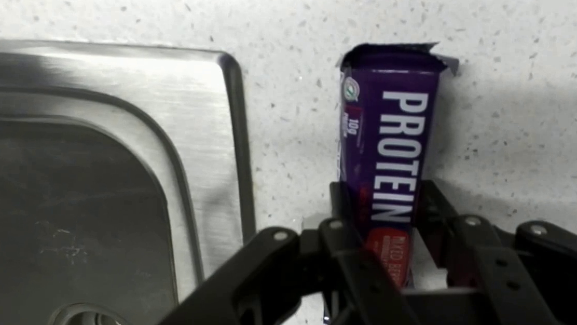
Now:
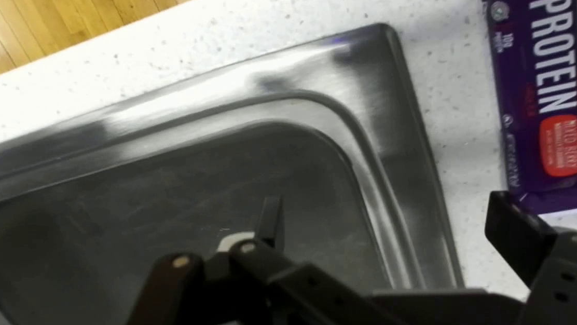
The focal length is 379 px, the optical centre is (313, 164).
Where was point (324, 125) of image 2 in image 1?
[143, 147]
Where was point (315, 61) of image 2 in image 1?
[141, 70]
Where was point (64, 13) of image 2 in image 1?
out of view
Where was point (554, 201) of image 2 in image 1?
hidden
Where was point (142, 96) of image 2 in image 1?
out of view
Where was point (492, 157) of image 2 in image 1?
hidden
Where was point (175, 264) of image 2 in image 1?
on the gripper
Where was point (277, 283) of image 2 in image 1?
on the gripper
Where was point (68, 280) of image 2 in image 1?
out of view
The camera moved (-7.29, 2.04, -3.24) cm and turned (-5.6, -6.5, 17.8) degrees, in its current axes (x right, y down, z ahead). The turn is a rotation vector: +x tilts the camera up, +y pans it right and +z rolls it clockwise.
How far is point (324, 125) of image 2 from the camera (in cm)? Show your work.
In image 1: (143, 147)
Lens distortion: small
Without the rotation = (143, 147) rotated by (5.6, 6.5, -17.8) degrees = (189, 156)
Disparity in x = 189 - 324 = -135 px
Pixels from centre = 189 - 313 = -124 px
Depth = (focal length * move right - pixels from centre * move ahead) / disparity = (379 * (-7.29) - (-124) * (-3.24)) / (-135) = (-2762.91 - 401.76) / (-135) = -3164.67 / (-135) = 23.4 cm
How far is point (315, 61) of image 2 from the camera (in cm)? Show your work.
In image 1: (141, 70)
Lens distortion: small
Without the rotation = (141, 70) rotated by (5.6, 6.5, -17.8) degrees = (162, 86)
Disparity in x = 162 - 315 = -153 px
Pixels from centre = 162 - 313 = -151 px
Depth = (focal length * move right - pixels from centre * move ahead) / disparity = (379 * (-7.29) - (-151) * (-3.24)) / (-153) = (-2762.91 - 489.24) / (-153) = -3252.15 / (-153) = 21.3 cm
